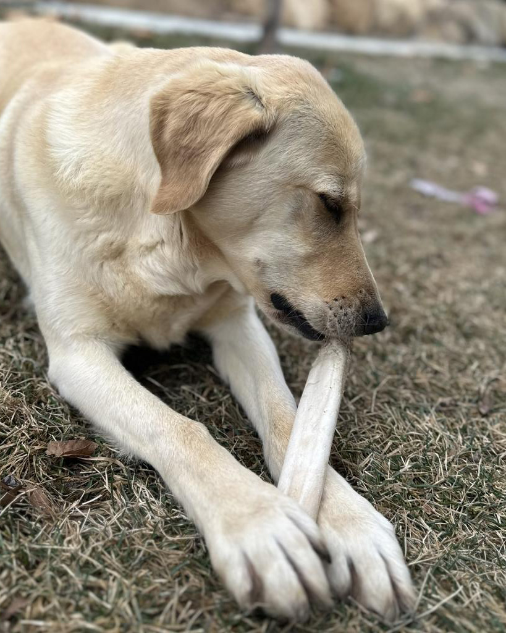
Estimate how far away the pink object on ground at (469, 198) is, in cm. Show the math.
Endpoints: (413, 179), (496, 205)
Actual span ≈ 16.4 cm
Apparent span = sqrt((496 - 413)^2 + (205 - 179)^2) = 87 px
Focal length ≈ 750 px
Depth = focal length * actual span / apparent span = 750 * 16.4 / 87 = 141.4 cm
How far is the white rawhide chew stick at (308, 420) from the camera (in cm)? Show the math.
Endpoints: (334, 340), (301, 507)
Actual span ≈ 12.8 cm
Apparent span = sqrt((334 - 301)^2 + (507 - 340)^2) = 170 px
Depth = focal length * actual span / apparent span = 750 * 12.8 / 170 = 56.5 cm
